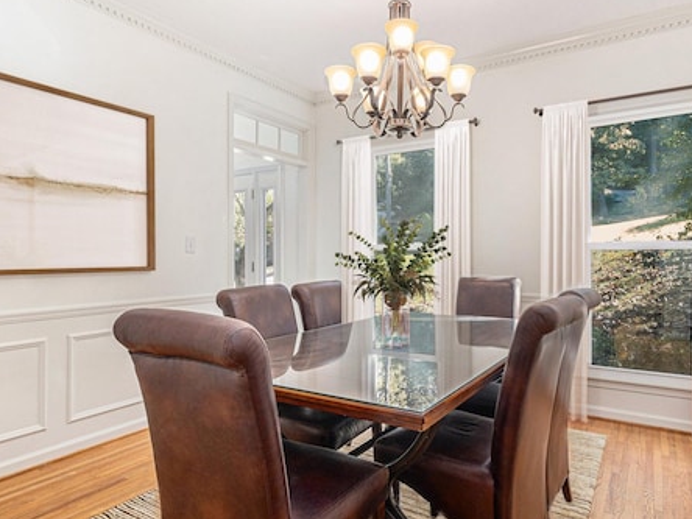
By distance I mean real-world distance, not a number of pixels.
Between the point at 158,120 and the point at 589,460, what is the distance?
3562 mm

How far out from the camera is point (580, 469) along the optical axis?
250 centimetres

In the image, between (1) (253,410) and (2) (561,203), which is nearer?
(1) (253,410)

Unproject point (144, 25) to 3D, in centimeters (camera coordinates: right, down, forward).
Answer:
(-136, -159, 335)

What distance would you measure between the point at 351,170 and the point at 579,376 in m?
2.65

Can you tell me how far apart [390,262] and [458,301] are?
1.23 m

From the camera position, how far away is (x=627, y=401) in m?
3.24

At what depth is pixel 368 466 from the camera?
1.51 meters

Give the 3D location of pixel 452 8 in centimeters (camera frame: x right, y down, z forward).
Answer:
(72, -166, 308)

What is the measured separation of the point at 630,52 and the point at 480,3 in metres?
1.16

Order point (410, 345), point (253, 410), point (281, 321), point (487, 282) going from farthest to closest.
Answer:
point (487, 282) > point (281, 321) > point (410, 345) > point (253, 410)

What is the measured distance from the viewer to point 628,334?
3296 millimetres

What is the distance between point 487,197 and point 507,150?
1.31 feet

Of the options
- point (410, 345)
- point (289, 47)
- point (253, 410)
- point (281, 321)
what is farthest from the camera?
point (289, 47)

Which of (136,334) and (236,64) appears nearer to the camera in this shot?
(136,334)

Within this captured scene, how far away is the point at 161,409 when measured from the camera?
4.17 feet

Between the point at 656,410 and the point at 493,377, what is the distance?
2151 mm

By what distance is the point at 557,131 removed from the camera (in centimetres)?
338

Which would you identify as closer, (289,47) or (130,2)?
(130,2)

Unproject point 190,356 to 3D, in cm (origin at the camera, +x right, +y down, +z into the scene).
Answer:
(-36, 23, 113)

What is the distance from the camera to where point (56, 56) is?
290cm

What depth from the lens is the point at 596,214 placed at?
341 cm

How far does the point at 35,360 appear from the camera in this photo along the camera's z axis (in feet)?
9.23
